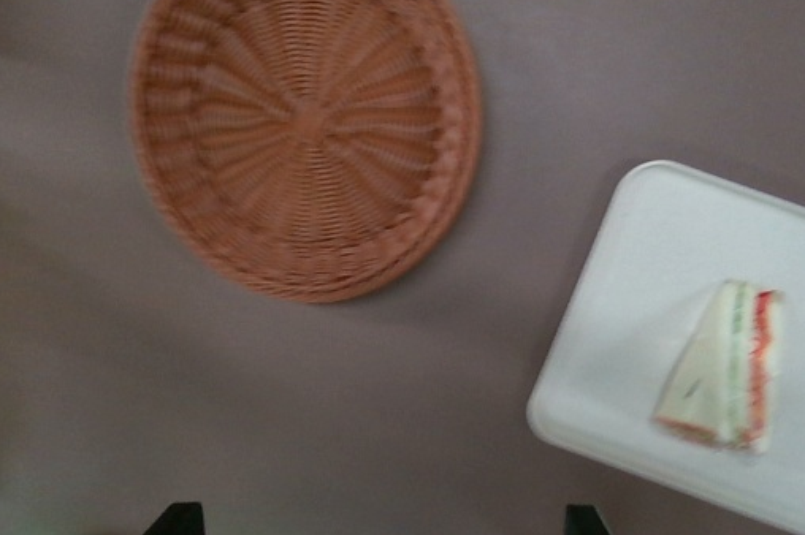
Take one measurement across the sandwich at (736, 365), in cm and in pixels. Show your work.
Real size ≈ 7.7 cm
Edges: (680, 355), (775, 372)
Size in the image = √((775 − 680)² + (372 − 355)²) = 97 px
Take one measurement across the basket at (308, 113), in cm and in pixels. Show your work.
Real size ≈ 29.1 cm
Edges: (132, 116), (482, 116)
Size in the image = 482 − 132 = 350 px
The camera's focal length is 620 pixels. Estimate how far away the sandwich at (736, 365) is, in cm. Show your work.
Distance = focal length × real size ÷ size in the image = 620 × 7.7 ÷ 97 = 49.2 cm
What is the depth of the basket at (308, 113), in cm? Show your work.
Distance = focal length × real size ÷ size in the image = 620 × 29.1 ÷ 350 = 51.5 cm
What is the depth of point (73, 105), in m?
0.567
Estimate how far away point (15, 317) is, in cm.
63.2
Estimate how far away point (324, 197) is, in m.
0.544
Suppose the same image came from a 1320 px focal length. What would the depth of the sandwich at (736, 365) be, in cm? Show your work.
Distance = focal length × real size ÷ size in the image = 1320 × 7.7 ÷ 97 = 104.8 cm
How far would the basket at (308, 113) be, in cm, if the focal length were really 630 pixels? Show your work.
Distance = focal length × real size ÷ size in the image = 630 × 29.1 ÷ 350 = 52.4 cm
